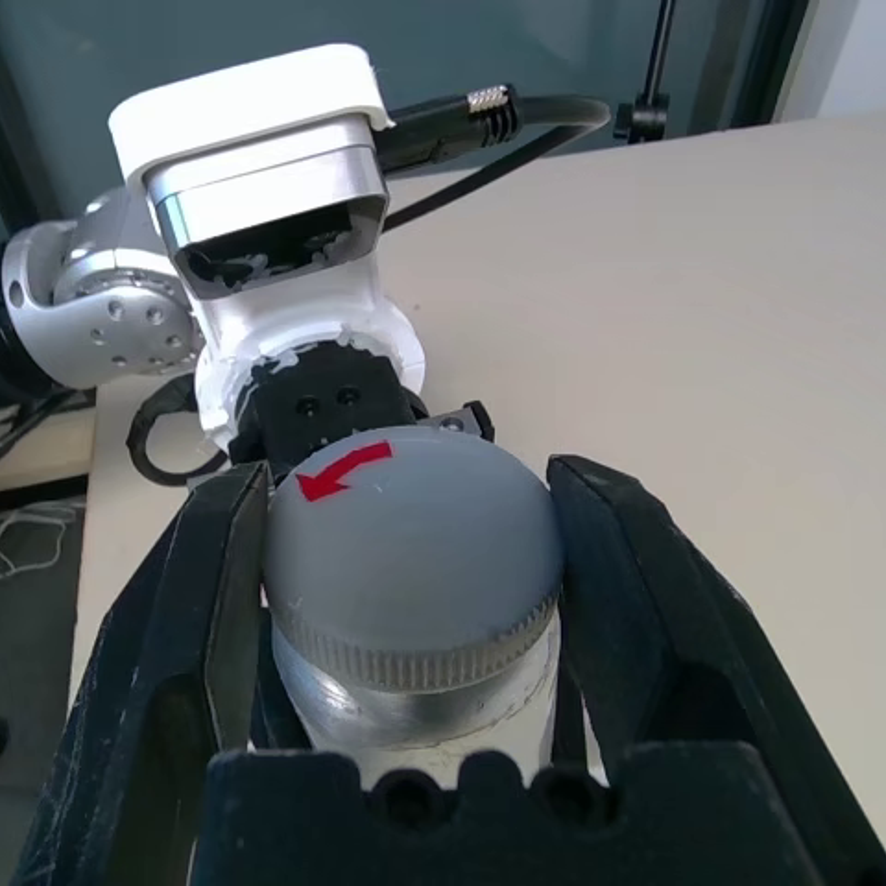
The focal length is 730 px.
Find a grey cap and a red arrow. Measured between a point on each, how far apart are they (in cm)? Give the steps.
Grey cap: at (412, 571), depth ~ 11.0 cm
Red arrow: at (322, 484), depth ~ 12.3 cm
Difference across the image ~ 1.9 cm
Depth difference = 12.3 - 11.0 = 1.3 cm
Total distance = sqrt(difference across the image**2 + depth difference**2) = sqrt(1.9**2 + 1.3**2) = 2.3 cm
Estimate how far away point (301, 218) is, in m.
0.161
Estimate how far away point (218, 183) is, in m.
0.157
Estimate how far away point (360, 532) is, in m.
0.115
